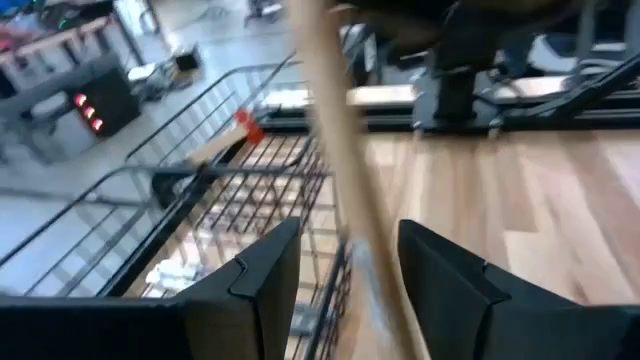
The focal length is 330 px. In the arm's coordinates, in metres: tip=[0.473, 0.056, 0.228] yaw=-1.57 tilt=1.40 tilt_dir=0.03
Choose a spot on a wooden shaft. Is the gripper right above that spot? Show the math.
Wooden shaft: pixel (340, 159)
Where the gripper would land: (352, 239)
Gap right in the image ≈ 0.000 m
Gap up in the image ≈ -0.008 m, after correcting for the viewing angle (in raw pixels, the point is above the landing spot)
Image right, in the arm's axes = (cos(yaw), sin(yaw)) = (cos(-1.57), sin(-1.57)) = (0.001, -1.000)
Image up, in the arm's axes = (-sin(yaw), cos(yaw)) = (1.000, 0.001)
Move = gap right × image right + gap up × image up = 0.000 × (0.001, -1.000) + (-0.008) × (1.000, 0.001) = (-0.008, 0.000) m
Target = tip + move = (0.473, 0.056) + (-0.008, 0.000) = (0.465, 0.056) m
Length of the move = √((-0.008)² + 0.000²) = 0.008 m
Lined up (within 0.02 m)? 0.008 < 0.02, so yes
